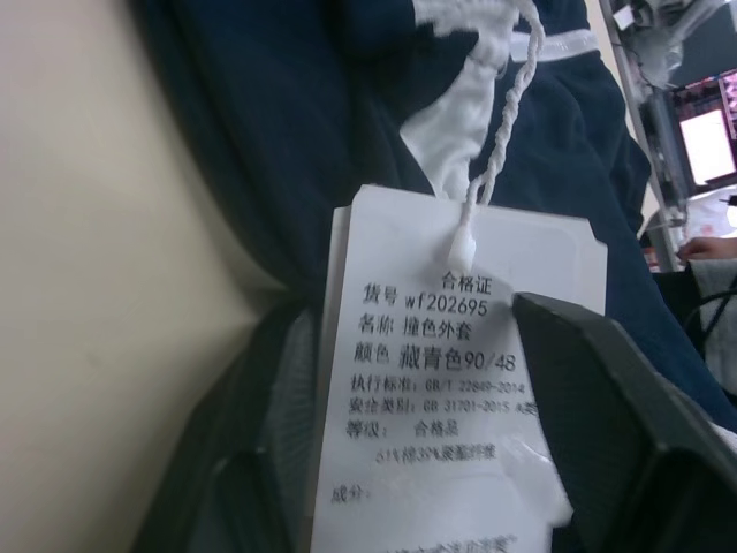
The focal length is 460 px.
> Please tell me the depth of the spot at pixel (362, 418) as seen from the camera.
Roughly 0.090 m
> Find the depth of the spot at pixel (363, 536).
Roughly 0.088 m
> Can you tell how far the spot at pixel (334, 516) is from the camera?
Roughly 0.086 m
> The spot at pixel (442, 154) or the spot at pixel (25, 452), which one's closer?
The spot at pixel (25, 452)
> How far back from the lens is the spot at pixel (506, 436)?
Roughly 0.104 m
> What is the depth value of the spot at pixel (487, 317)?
Roughly 0.103 m
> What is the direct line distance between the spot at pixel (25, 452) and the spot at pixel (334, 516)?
Roughly 0.052 m
